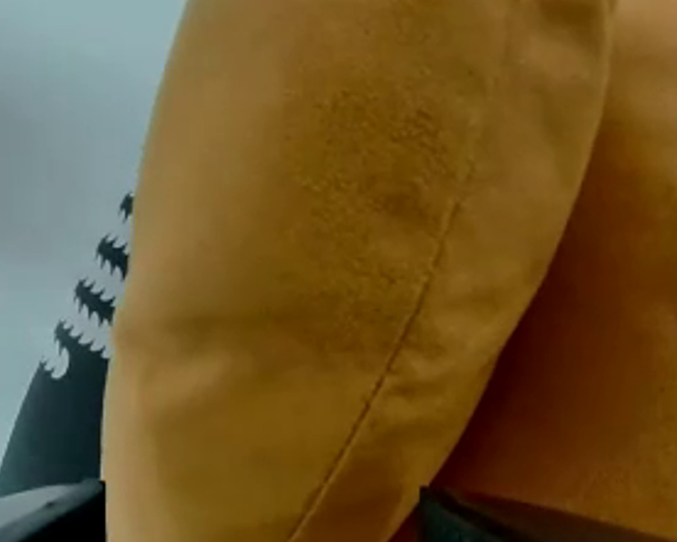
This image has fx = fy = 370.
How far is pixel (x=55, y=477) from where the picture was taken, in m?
0.392 m.
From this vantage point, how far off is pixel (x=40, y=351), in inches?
16.4 in.
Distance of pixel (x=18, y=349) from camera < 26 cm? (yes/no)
No.
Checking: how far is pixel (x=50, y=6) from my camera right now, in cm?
33.8 cm.
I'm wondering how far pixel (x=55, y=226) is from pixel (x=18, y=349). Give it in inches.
7.6 in.
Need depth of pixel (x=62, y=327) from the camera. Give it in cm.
42.0 cm.
